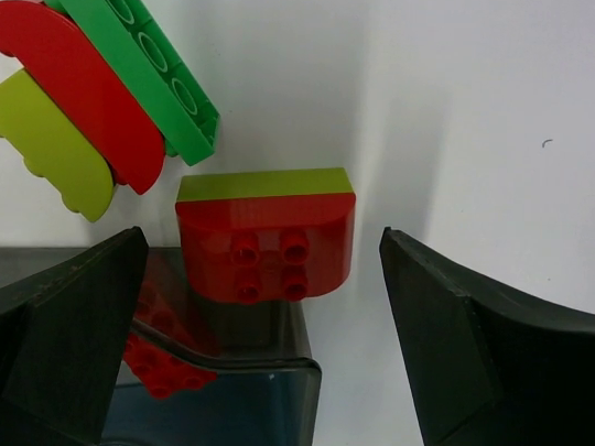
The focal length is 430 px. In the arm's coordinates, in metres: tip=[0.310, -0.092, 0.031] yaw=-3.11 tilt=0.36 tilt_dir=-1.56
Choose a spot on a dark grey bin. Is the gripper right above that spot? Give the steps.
Dark grey bin: at (256, 401)
Where the gripper would land: (262, 240)
Error right in the picture: about -0.005 m
Error up in the picture: about -0.100 m
Picture right, in the arm's axes = (cos(yaw), sin(yaw)) = (cos(-3.11), sin(-3.11)) = (-1.000, -0.032)
Picture up, in the arm's axes = (-sin(yaw), cos(yaw)) = (0.032, -1.000)
Move = error right * picture right + error up * picture up = -0.005 * (-1.000, -0.032) + (-0.100) * (0.032, -1.000) = (0.002, 0.100) m
Goal = tip + move = (0.310, -0.092) + (0.002, 0.100) = (0.312, 0.008) m
Length of the move = sqrt(0.002^2 + 0.100^2) = 0.100 m
Lined up (within 0.02 m)? 0.100 >= 0.02, so no
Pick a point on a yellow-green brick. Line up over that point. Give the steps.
Yellow-green brick: at (41, 141)
Where the gripper would land: (262, 240)
Error right in the picture: about -0.063 m
Error up in the picture: about 0.039 m
Picture right, in the arm's axes = (cos(yaw), sin(yaw)) = (cos(-3.11), sin(-3.11)) = (-1.000, -0.032)
Picture up, in the arm's axes = (-sin(yaw), cos(yaw)) = (0.032, -1.000)
Move = error right * picture right + error up * picture up = -0.063 * (-1.000, -0.032) + 0.039 * (0.032, -1.000) = (0.064, -0.037) m
Goal = tip + move = (0.310, -0.092) + (0.064, -0.037) = (0.374, -0.129) m
Length of the move = sqrt(0.064^2 + (-0.037)^2) = 0.074 m
Lined up before moving (within 0.02 m)? 0.074 >= 0.02, so no
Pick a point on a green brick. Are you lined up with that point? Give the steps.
Green brick: at (134, 49)
Where the gripper would land: (262, 240)
Error right in the picture: about -0.032 m
Error up in the picture: about 0.065 m
Picture right, in the arm's axes = (cos(yaw), sin(yaw)) = (cos(-3.11), sin(-3.11)) = (-1.000, -0.032)
Picture up, in the arm's axes = (-sin(yaw), cos(yaw)) = (0.032, -1.000)
Move = error right * picture right + error up * picture up = -0.032 * (-1.000, -0.032) + 0.065 * (0.032, -1.000) = (0.034, -0.064) m
Goal = tip + move = (0.310, -0.092) + (0.034, -0.064) = (0.344, -0.156) m
Length of the move = sqrt(0.034^2 + (-0.064)^2) = 0.072 m
Lined up (within 0.02 m)? 0.072 >= 0.02, so no
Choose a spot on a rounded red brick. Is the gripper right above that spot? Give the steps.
Rounded red brick: at (74, 86)
Where the gripper would land: (262, 240)
Error right in the picture: about -0.049 m
Error up in the picture: about 0.056 m
Picture right, in the arm's axes = (cos(yaw), sin(yaw)) = (cos(-3.11), sin(-3.11)) = (-1.000, -0.032)
Picture up, in the arm's axes = (-sin(yaw), cos(yaw)) = (0.032, -1.000)
Move = error right * picture right + error up * picture up = -0.049 * (-1.000, -0.032) + 0.056 * (0.032, -1.000) = (0.051, -0.054) m
Goal = tip + move = (0.310, -0.092) + (0.051, -0.054) = (0.361, -0.146) m
Length of the move = sqrt(0.051^2 + (-0.054)^2) = 0.074 m
Lined up (within 0.02 m)? 0.074 >= 0.02, so no
